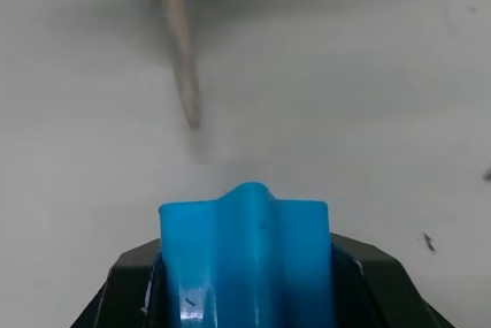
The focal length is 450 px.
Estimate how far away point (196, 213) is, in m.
0.083
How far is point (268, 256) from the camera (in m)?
0.077
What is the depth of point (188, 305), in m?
0.079
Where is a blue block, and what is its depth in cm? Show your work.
Pixel: (246, 254)
Edge pixels: (167, 274), (330, 265)
Size in pixels = √((330 − 167)² + (274 − 265)²) = 163 px
Actual size ≈ 3.0 cm
Depth = focal length × actual size / size in pixels = 450 × 3.0 / 163 = 8.3 cm
